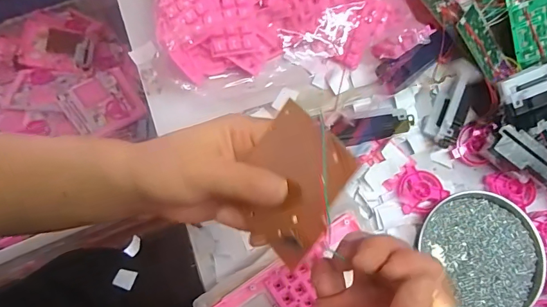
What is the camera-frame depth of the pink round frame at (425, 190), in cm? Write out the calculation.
Edges: (398, 173), (430, 211)
Real span across the view ≈ 5.4 cm
Apparent span = √((430 - 398)² + (211 - 173)²) = 50 px
Focal length ≈ 390 px
Distance from the camera = focal length · real span / apparent span = 390 · 5.4 / 50 = 42.1 cm
